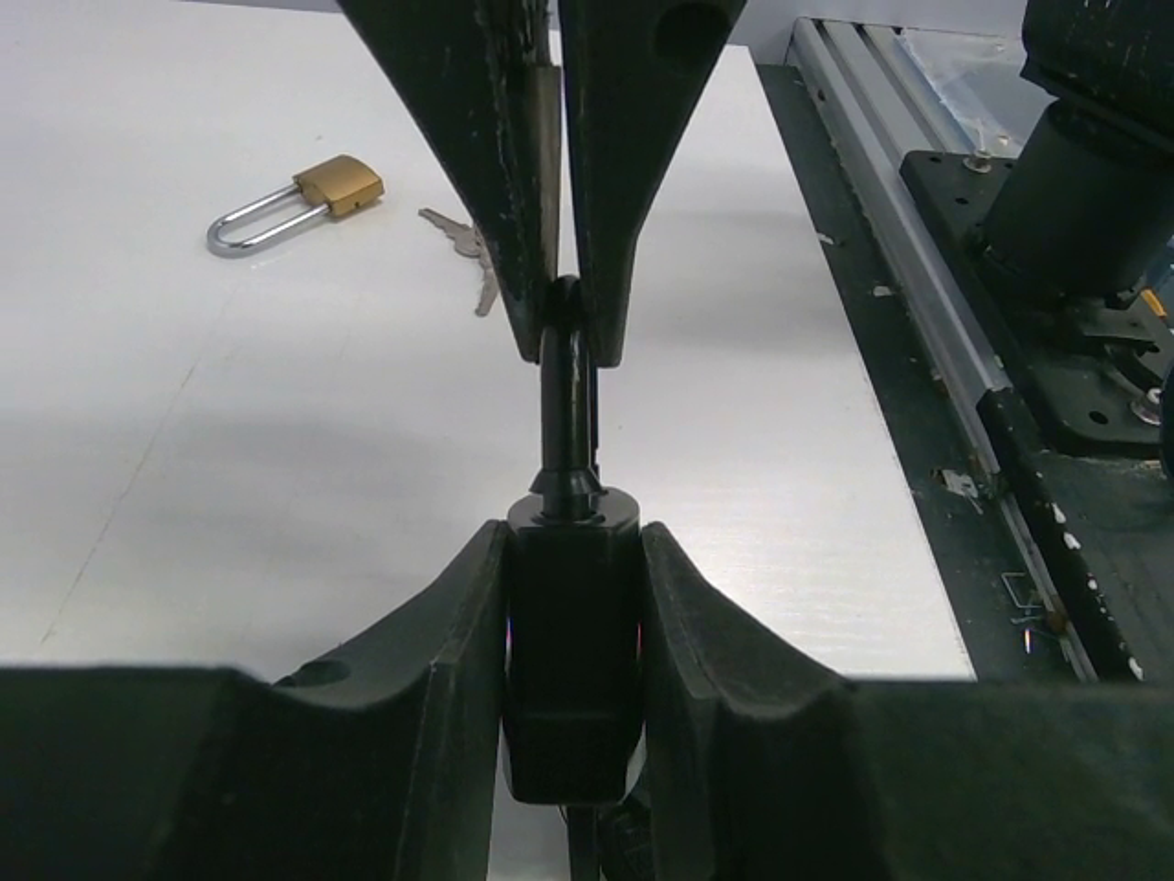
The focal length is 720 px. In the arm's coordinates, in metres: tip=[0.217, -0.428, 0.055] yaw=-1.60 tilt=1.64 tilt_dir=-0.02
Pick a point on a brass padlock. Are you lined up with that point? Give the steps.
Brass padlock: at (340, 184)
Spot straight below the gripper: (573, 539)
Gap right in the picture ≈ -0.101 m
Gap up in the picture ≈ 0.200 m
Picture right, in the arm's axes = (cos(yaw), sin(yaw)) = (cos(-1.60), sin(-1.60)) = (-0.029, -1.000)
Picture up, in the arm's axes = (-sin(yaw), cos(yaw)) = (1.000, -0.029)
Move = gap right × picture right + gap up × picture up = -0.101 × (-0.029, -1.000) + 0.200 × (1.000, -0.029) = (0.203, 0.095) m
Target = tip + move = (0.217, -0.428) + (0.203, 0.095) = (0.420, -0.333) m
Length of the move = √(0.203² + 0.095²) = 0.224 m
Lined up (within 0.02 m)? 0.224 ≥ 0.02, so no
